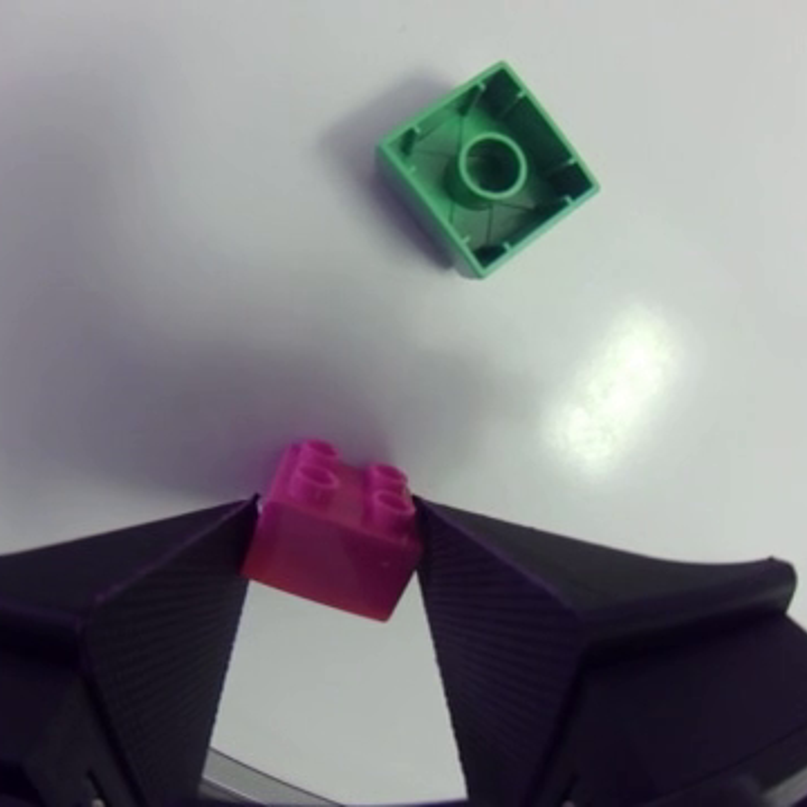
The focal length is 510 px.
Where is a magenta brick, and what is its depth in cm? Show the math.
Location: (341, 523)
Endpoints: (259, 502), (418, 555)
Apparent size = √((418 - 259)² + (555 - 502)²) = 168 px
Real size ≈ 3.9 cm
Depth = focal length × real size / apparent size = 510 × 3.9 / 168 = 11.8 cm
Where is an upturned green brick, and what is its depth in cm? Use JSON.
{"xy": [489, 167], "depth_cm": 9.4}
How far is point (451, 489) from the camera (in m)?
0.12
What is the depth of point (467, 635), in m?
0.09
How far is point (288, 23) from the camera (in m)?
0.10
